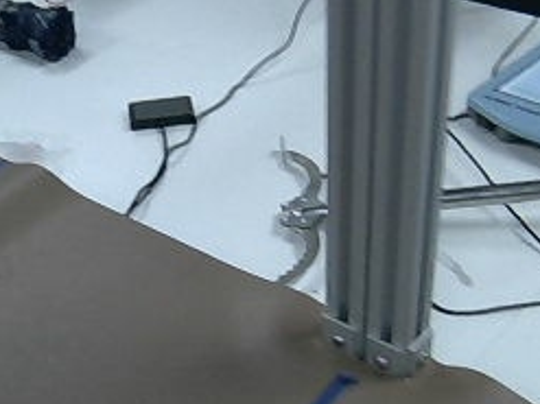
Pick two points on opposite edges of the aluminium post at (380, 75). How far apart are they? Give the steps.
Actual span: about 6.2 cm
Opposite edges: (328, 71), (446, 81)
Span in pixels = sqrt((446 - 328)^2 + (81 - 71)^2) = 118 px
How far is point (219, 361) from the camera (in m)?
0.685
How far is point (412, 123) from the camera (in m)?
0.537
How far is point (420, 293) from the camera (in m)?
0.608
